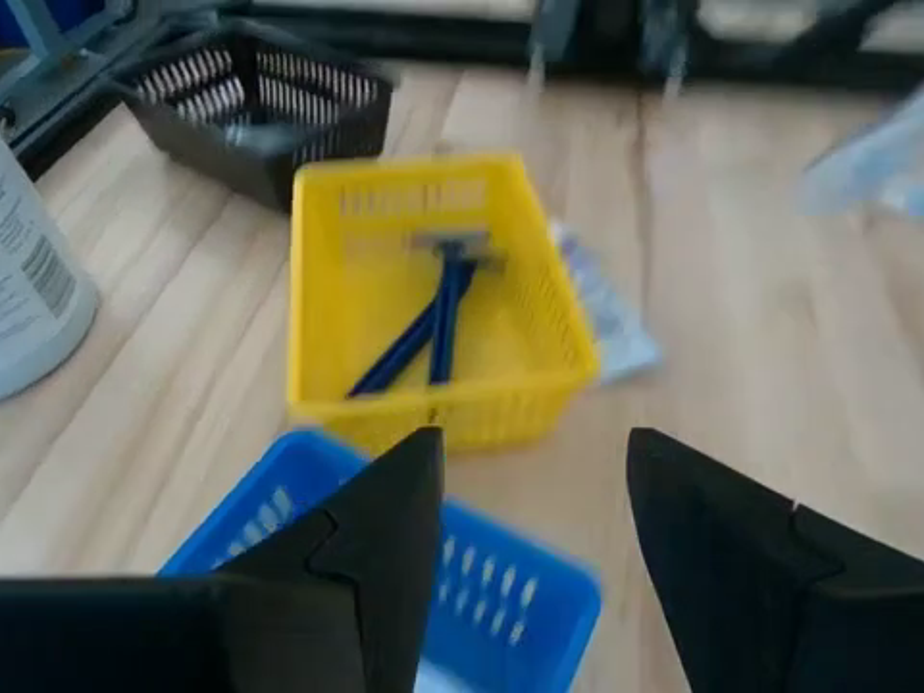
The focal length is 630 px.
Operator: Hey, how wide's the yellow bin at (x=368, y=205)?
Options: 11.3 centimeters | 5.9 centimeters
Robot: 11.3 centimeters
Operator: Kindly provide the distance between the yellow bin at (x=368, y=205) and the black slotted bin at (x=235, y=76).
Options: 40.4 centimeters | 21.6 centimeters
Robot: 21.6 centimeters
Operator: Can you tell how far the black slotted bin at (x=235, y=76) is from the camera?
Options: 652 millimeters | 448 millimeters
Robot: 448 millimeters
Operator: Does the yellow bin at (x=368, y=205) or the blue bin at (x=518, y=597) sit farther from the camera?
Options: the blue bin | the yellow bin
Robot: the yellow bin
